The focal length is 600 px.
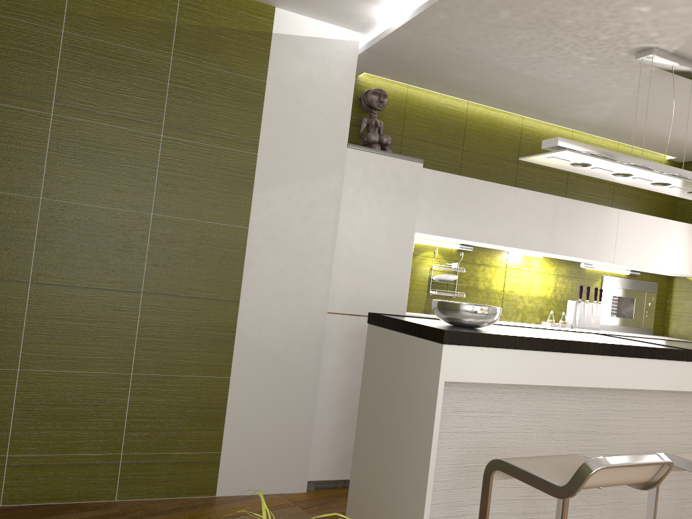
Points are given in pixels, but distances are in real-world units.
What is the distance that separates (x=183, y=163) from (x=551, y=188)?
3008 mm

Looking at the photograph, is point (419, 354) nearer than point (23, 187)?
Yes

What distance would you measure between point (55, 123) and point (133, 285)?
88cm

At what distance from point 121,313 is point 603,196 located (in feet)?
13.0

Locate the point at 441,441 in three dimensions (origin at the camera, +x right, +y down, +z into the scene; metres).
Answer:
(0.41, 0.77, 2.55)

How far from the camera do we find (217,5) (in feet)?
10.6

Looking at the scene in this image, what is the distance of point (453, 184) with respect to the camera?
4.06 meters

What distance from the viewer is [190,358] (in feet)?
10.6

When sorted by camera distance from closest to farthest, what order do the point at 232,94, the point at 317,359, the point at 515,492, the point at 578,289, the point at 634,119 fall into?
the point at 515,492, the point at 232,94, the point at 317,359, the point at 634,119, the point at 578,289

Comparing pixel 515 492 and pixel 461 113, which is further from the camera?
pixel 461 113

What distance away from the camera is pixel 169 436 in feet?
10.5

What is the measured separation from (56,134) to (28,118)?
138 millimetres

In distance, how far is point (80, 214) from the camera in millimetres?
2992

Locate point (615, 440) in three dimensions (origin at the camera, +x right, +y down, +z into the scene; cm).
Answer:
(134, 89, 297)

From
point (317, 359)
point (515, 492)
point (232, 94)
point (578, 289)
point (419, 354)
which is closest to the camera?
point (419, 354)

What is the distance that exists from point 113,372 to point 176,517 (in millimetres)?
792

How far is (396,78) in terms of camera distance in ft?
13.3

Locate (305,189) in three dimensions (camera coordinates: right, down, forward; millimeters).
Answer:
(-234, -406, 3481)

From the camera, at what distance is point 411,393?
2.46 m

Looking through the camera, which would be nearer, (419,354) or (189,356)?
(419,354)

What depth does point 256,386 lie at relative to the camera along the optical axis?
3.39m

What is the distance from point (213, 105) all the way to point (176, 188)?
50 cm

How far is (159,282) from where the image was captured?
124 inches
